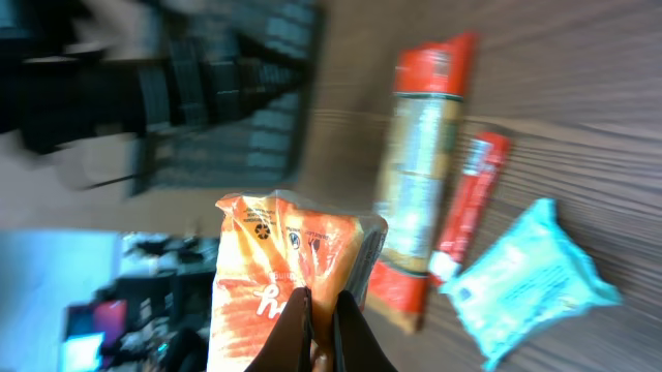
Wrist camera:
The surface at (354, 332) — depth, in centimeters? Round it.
7 centimeters
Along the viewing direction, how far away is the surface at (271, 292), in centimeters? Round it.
10 centimeters
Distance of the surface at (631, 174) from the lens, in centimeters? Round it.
22 centimeters
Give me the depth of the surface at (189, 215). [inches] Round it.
33 inches
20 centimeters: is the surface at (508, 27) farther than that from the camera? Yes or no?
yes
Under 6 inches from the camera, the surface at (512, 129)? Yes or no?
no
